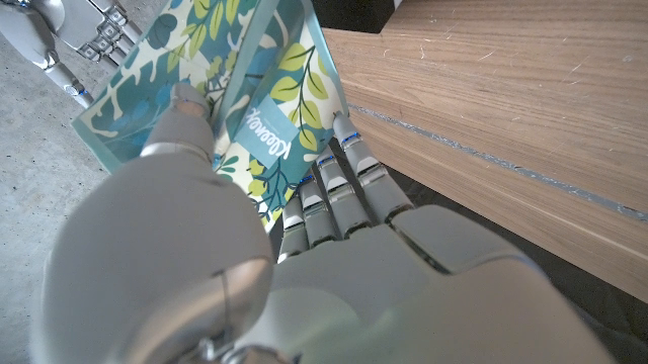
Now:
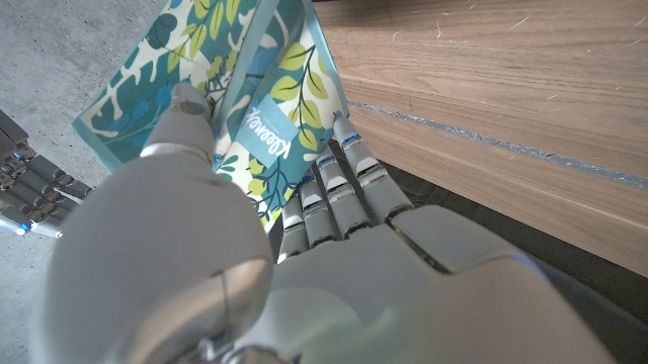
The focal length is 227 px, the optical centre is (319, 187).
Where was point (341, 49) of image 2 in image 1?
[339, 56]
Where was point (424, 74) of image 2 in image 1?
[412, 87]
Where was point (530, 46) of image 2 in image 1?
[495, 75]
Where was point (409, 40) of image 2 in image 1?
[398, 58]
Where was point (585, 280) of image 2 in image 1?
[550, 280]
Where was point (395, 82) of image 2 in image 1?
[386, 91]
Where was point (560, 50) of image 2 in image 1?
[519, 81]
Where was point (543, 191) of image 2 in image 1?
[514, 198]
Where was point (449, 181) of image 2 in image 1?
[436, 183]
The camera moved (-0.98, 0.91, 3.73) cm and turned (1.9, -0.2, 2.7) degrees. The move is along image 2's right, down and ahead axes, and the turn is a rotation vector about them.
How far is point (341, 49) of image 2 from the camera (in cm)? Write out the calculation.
In image 1: (339, 56)
Lens distortion: small, but non-square pixels can throw off triangulation
Estimated depth ≈ 39.7 cm
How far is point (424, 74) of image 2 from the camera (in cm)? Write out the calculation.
In image 1: (412, 87)
Lens distortion: small, but non-square pixels can throw off triangulation
Estimated depth ≈ 32.5 cm
